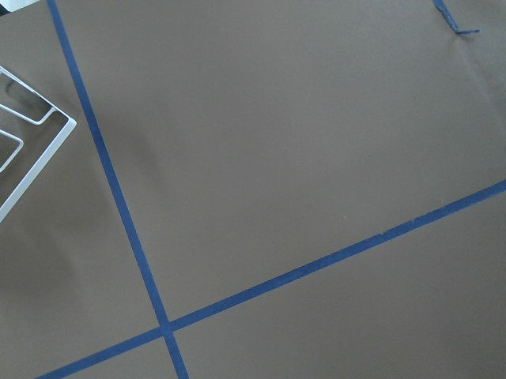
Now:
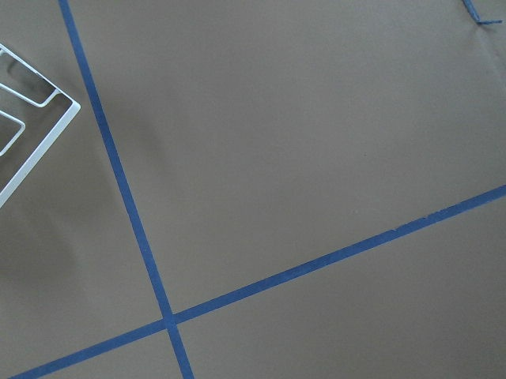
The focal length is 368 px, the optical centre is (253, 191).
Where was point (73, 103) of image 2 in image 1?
[69, 119]
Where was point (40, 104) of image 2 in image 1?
[37, 122]
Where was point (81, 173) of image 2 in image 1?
[78, 187]
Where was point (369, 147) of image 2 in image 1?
[355, 154]
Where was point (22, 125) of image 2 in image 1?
[20, 143]
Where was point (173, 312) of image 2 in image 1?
[169, 319]
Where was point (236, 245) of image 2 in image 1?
[229, 252]
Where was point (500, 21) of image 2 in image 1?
[478, 30]
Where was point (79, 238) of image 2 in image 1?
[77, 249]
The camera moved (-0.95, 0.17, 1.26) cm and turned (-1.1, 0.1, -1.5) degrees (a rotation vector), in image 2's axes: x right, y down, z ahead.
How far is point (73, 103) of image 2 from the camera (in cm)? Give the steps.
Same point in image 1: (69, 119)
Lens distortion: small
Without the rotation = (69, 119) rotated by (1.1, -0.1, 1.5) degrees = (69, 107)
Parallax in x = 69 − 73 = -4 px, too small to triangulate
Estimated depth ≈ 37.6 cm
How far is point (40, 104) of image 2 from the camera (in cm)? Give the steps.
Same point in image 1: (37, 122)
Lens distortion: small
Without the rotation = (37, 122) rotated by (1.1, -0.1, 1.5) degrees = (37, 109)
Parallax in y = 109 − 104 = 5 px, too small to triangulate
Estimated depth ≈ 37.4 cm
